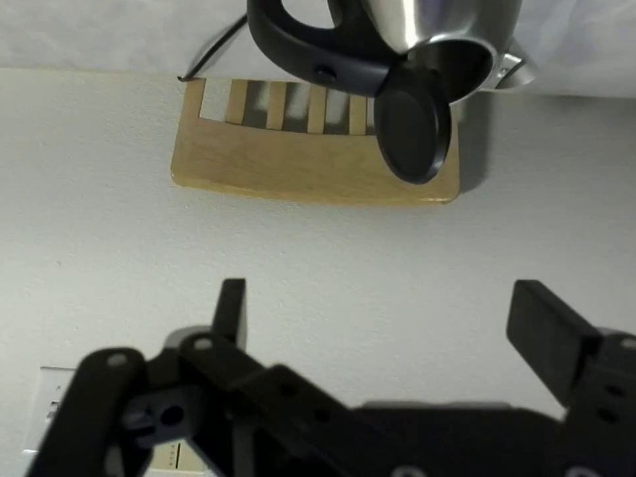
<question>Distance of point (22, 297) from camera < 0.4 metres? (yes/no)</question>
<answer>No</answer>
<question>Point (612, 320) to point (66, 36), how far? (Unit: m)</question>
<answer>Approximately 0.844 metres</answer>
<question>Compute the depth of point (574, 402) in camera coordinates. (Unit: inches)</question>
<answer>Approximately 3.6 inches</answer>
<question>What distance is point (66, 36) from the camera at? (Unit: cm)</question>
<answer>Approximately 63.7 centimetres</answer>
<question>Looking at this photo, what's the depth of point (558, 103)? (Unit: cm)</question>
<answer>Approximately 80.3 centimetres</answer>
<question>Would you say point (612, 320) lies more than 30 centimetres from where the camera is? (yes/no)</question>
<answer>Yes</answer>
